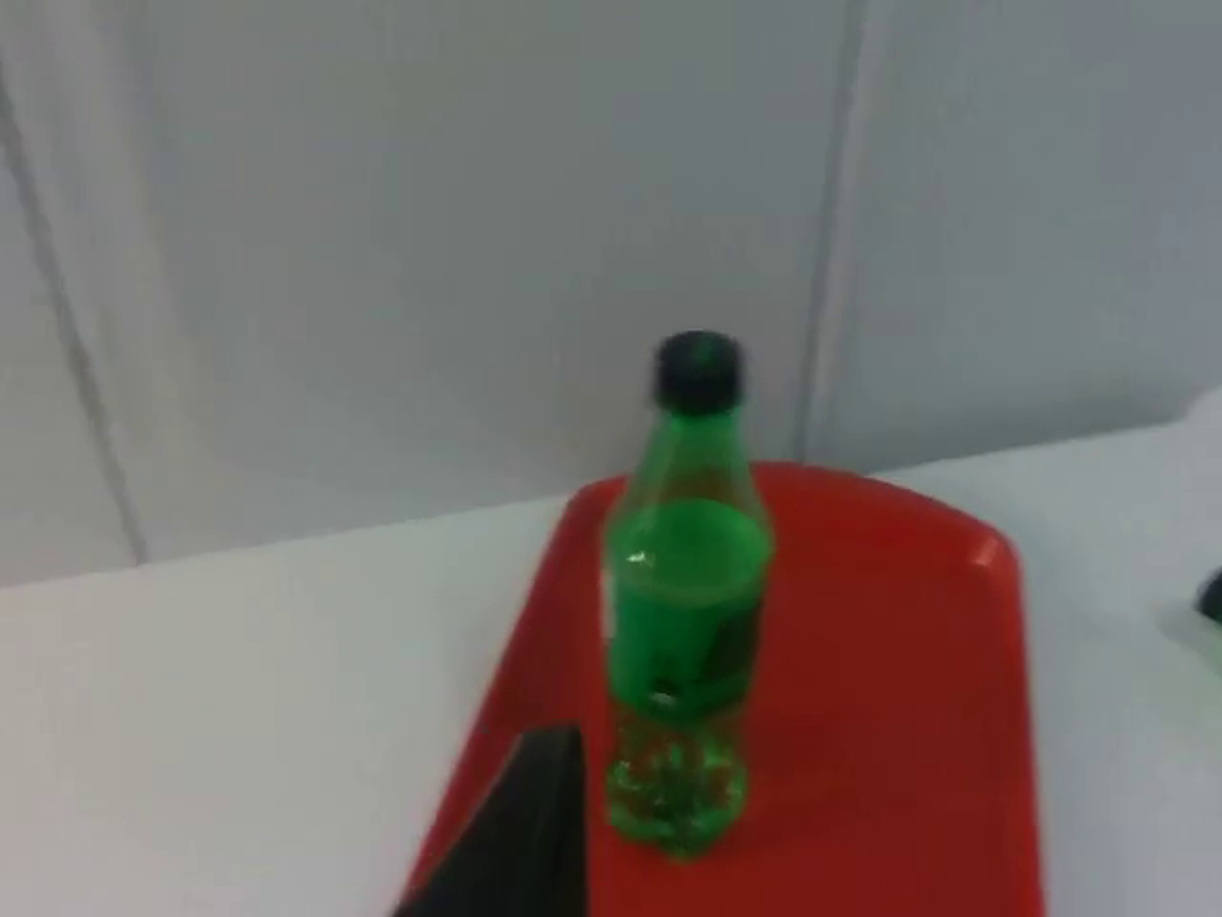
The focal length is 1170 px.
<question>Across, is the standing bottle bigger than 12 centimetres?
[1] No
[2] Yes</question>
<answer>1</answer>
